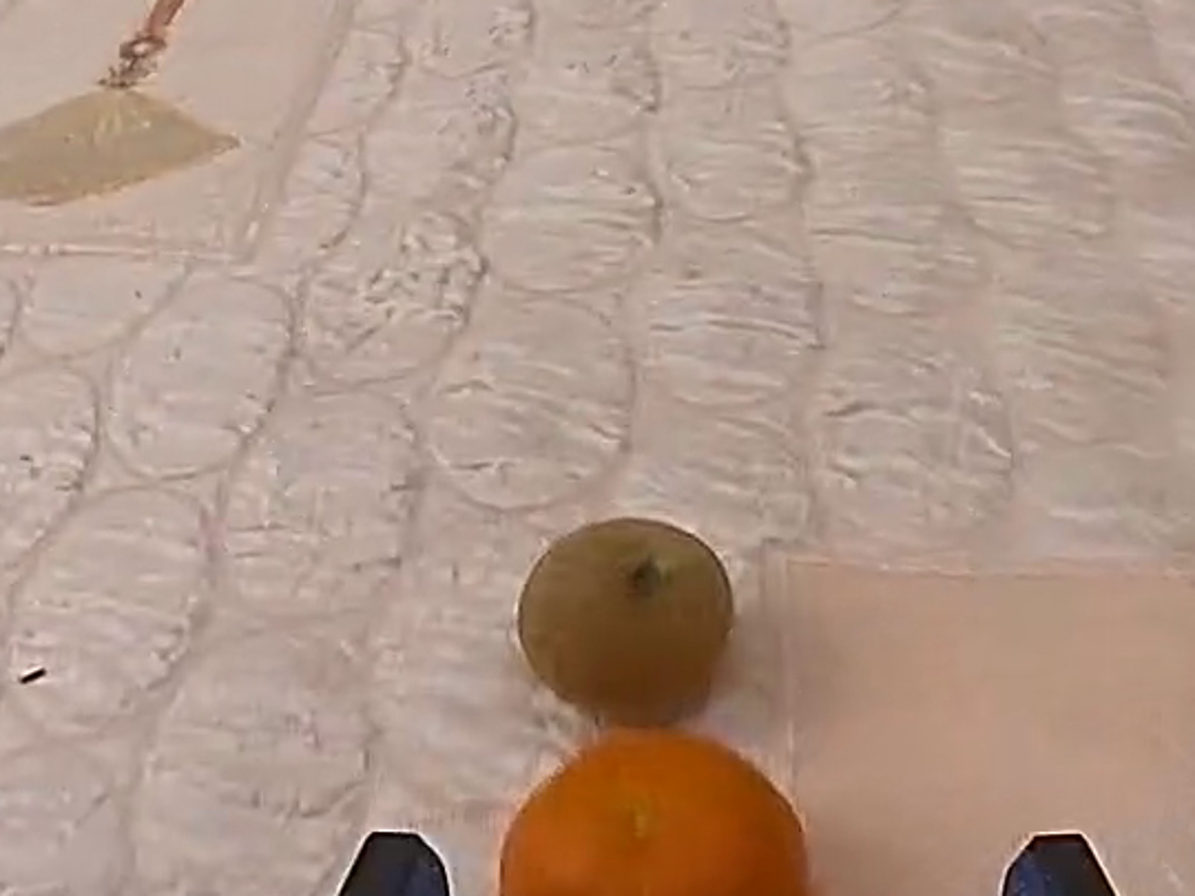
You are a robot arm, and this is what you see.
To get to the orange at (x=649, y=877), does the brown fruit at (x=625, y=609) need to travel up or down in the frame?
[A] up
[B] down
B
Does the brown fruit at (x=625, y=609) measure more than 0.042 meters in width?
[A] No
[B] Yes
A
